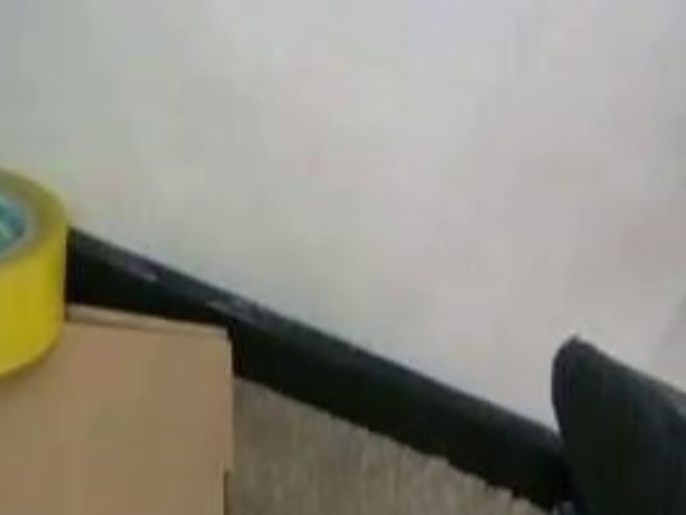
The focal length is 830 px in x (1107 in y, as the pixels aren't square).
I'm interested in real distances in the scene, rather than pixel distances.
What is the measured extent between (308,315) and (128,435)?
12.3 cm

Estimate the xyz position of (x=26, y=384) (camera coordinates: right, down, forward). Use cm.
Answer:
(-17.1, 5.1, 42.7)

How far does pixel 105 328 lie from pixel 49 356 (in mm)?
35

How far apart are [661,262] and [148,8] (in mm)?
261

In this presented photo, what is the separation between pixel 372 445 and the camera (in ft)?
1.764

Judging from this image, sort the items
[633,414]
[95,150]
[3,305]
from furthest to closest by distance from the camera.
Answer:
[95,150]
[3,305]
[633,414]

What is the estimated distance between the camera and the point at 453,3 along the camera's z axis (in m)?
0.376

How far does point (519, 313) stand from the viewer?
0.467 m

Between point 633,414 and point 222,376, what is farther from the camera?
point 222,376

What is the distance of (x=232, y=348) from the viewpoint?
516 mm

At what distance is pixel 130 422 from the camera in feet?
1.427

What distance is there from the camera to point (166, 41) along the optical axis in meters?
0.408

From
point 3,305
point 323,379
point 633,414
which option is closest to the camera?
point 633,414

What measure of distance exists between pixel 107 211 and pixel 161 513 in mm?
144

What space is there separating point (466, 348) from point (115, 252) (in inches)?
8.24

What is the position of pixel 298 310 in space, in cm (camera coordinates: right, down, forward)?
(-2.7, 2.4, 49.7)

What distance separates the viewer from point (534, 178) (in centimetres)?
41.8

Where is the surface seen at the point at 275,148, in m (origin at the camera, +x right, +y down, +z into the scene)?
(-0.035, -0.042, 0.433)

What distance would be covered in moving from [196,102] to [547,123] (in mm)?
165

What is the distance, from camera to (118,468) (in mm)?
420

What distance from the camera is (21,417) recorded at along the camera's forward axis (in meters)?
0.417

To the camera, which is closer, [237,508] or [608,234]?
[608,234]
